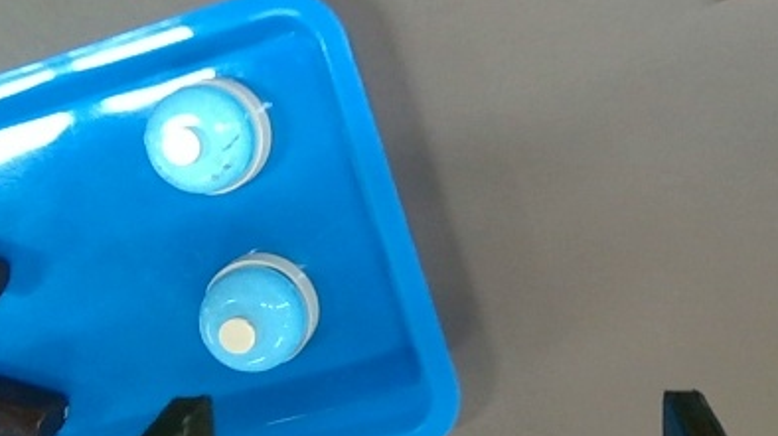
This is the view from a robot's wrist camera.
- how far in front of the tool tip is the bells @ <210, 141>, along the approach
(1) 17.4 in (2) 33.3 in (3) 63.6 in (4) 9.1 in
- (4) 9.1 in
